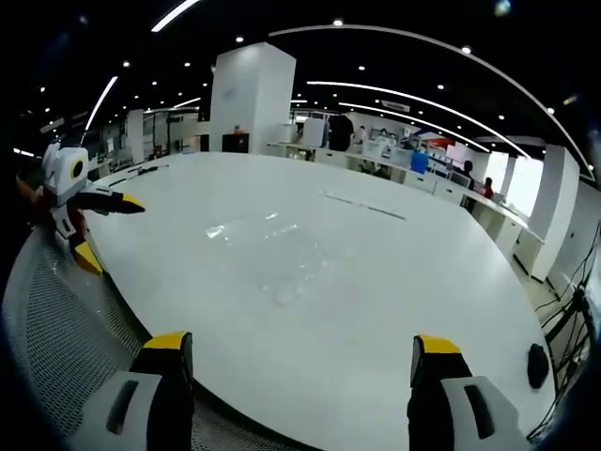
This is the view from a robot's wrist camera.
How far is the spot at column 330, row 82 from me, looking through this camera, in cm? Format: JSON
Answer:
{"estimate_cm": 429.9}
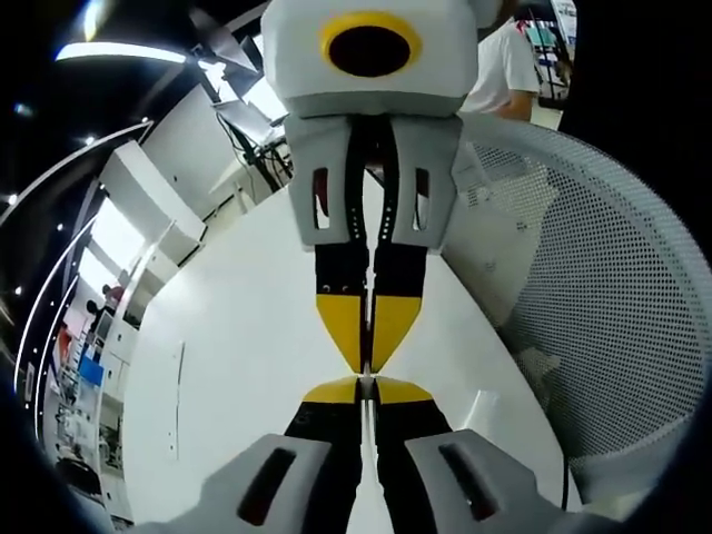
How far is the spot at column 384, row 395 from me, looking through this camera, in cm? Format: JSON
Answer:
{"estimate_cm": 8.6}
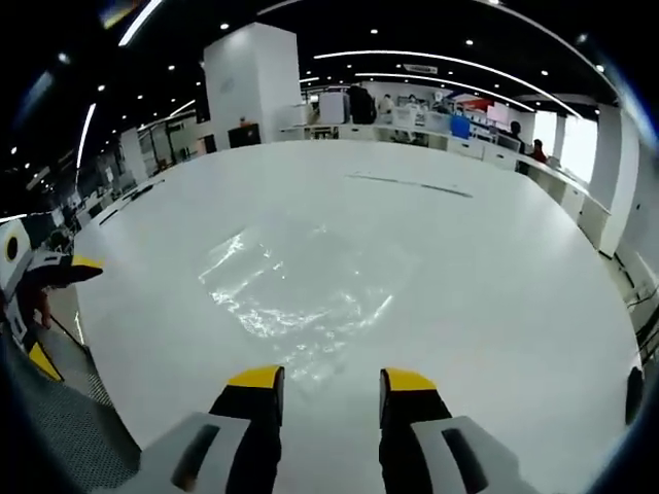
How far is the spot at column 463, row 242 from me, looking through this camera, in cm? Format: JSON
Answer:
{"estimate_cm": 27.3}
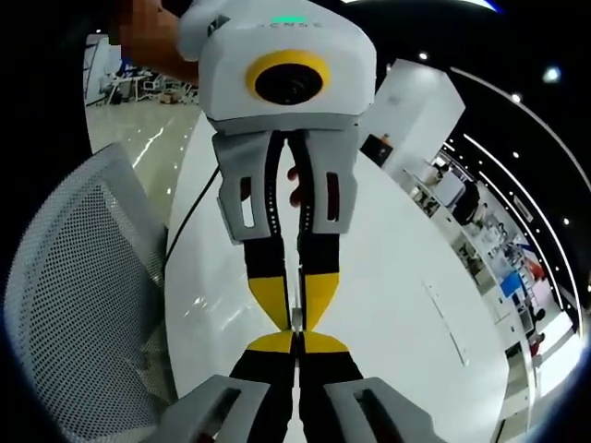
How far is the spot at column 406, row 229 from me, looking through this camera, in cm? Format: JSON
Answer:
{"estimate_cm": 66.6}
